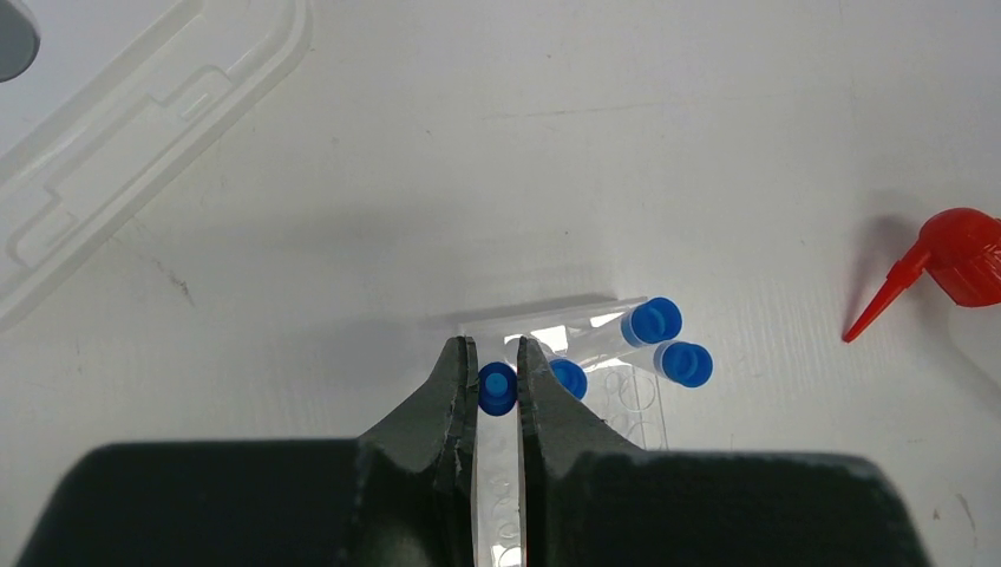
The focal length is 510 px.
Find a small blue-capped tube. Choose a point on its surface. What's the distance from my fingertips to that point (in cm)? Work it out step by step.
Where the fingertips would meet: at (502, 351), depth: about 14.9 cm
Small blue-capped tube: at (682, 359), depth: about 14.5 cm
Ahead = object depth - fingertip depth = 14.5 - 14.9 = -0.4 cm
Right of the fingertips: about 5.1 cm
Down from the fingertips: about 0.2 cm
Total distance = sqrt(ahead^2 + right^2 + down^2) = sqrt((-0.4)^2 + 5.1^2 + 0.2^2) = 5.1 cm
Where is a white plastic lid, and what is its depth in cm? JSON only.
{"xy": [151, 70], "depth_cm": 21.2}
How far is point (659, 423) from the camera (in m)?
0.233
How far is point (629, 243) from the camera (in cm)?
23.9
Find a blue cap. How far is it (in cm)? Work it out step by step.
Location: (498, 378)
Opposite edges: (497, 362), (497, 415)
Size in pixels = 415 - 362 = 53 px
Actual size: about 1.2 cm
Distance from the camera = focal length * actual size / size in pixels = 510 * 1.2 / 53 = 11.5 cm
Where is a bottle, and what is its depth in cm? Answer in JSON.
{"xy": [954, 253], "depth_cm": 21.6}
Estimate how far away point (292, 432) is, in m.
0.219
